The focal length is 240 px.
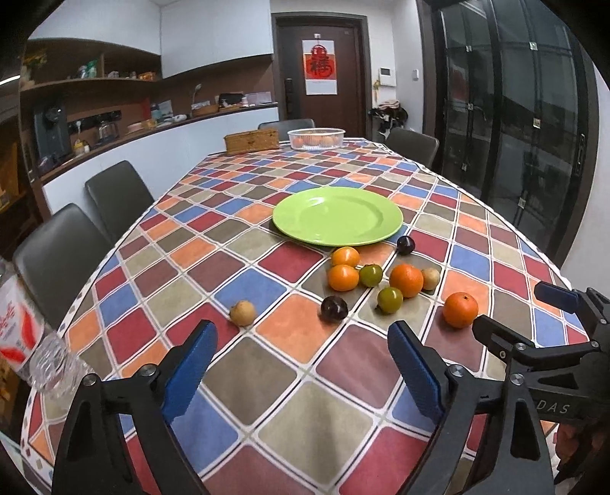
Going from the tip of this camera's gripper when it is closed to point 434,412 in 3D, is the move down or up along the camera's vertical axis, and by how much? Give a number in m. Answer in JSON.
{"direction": "down", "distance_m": 0.017}

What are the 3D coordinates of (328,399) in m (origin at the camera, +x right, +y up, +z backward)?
(0.021, -0.114, -0.166)

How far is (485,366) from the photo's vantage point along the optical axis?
0.525 ft

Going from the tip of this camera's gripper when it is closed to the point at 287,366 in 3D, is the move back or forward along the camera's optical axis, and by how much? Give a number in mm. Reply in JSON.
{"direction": "forward", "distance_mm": 63}

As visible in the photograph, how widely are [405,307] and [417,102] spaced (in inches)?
86.88

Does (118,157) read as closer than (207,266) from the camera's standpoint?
No

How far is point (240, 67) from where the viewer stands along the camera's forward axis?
162.8 cm

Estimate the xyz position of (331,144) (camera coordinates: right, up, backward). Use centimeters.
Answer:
(12.5, 50.2, -93.9)

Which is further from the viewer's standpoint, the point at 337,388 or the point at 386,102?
the point at 386,102

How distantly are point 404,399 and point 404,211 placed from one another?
356 millimetres

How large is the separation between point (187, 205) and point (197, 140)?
5.552 feet

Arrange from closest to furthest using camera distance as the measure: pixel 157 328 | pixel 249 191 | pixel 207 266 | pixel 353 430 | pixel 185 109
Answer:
1. pixel 353 430
2. pixel 157 328
3. pixel 207 266
4. pixel 249 191
5. pixel 185 109

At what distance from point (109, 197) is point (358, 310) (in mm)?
1122

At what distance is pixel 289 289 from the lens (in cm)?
27.4

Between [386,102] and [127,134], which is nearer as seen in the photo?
[127,134]

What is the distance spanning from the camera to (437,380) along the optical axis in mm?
64

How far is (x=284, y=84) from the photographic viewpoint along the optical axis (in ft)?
6.339

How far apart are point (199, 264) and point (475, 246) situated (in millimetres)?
442

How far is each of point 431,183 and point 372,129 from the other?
78.22 inches

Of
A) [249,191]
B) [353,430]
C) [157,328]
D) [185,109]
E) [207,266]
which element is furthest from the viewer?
[185,109]

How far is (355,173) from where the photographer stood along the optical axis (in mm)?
624

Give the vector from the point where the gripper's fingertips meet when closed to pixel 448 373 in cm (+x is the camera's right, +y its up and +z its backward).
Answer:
(5.4, -0.7, 6.5)

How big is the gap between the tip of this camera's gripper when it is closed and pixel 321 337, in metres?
0.097

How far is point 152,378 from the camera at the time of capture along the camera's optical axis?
65 millimetres

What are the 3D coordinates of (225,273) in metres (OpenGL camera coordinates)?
(-0.103, -0.020, -0.303)

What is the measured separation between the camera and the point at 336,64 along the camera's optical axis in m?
1.838

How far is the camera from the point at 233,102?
1759 millimetres
